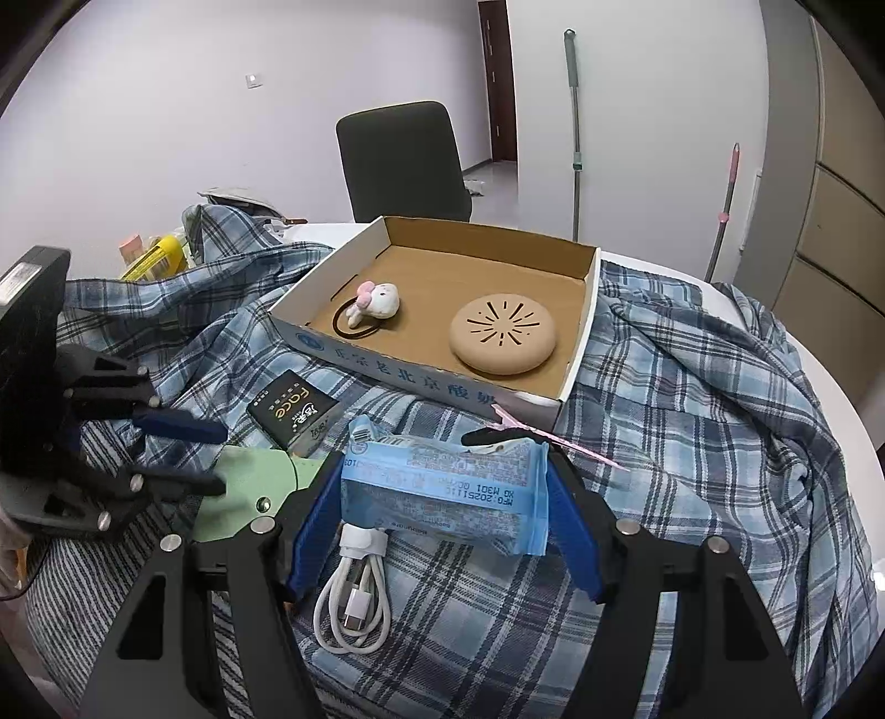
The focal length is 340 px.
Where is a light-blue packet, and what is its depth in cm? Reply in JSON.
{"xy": [471, 495], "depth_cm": 10.0}
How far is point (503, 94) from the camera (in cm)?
289.8
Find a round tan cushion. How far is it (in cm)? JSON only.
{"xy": [499, 333], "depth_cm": 25.0}
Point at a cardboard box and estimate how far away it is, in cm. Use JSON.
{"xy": [441, 263], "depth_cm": 34.7}
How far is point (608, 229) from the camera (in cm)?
114.8
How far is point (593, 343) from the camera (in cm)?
25.4
